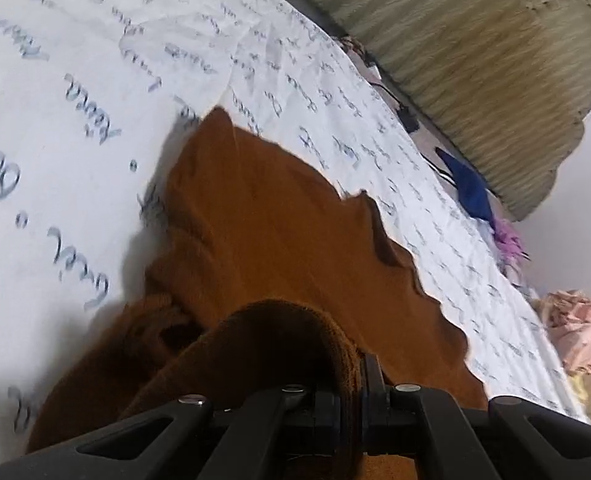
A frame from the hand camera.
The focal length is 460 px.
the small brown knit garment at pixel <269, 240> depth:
28.5 cm.
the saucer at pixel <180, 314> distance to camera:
No saucer in view.
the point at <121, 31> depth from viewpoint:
27.9 cm.
